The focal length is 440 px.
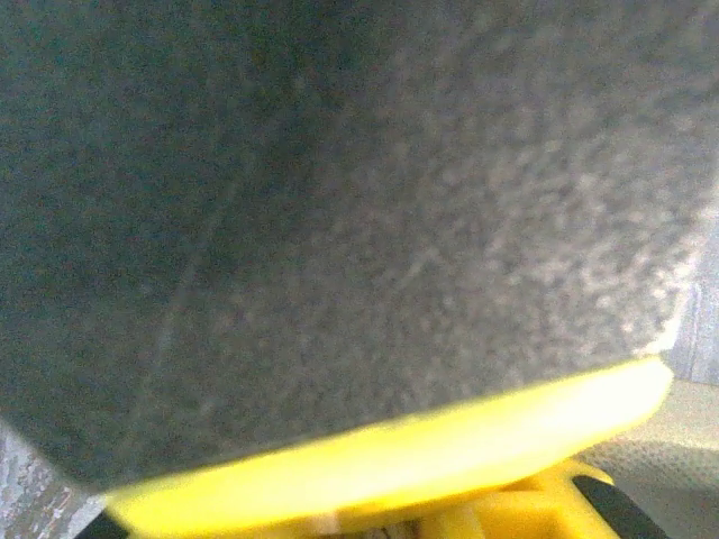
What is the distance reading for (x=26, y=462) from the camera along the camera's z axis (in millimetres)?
250

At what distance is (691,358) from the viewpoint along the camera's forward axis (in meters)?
0.133

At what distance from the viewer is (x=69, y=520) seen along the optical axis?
0.225m

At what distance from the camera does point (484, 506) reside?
0.057 meters

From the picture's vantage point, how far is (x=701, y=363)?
131mm

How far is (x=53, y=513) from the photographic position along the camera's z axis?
0.759ft

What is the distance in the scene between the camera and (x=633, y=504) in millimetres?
56
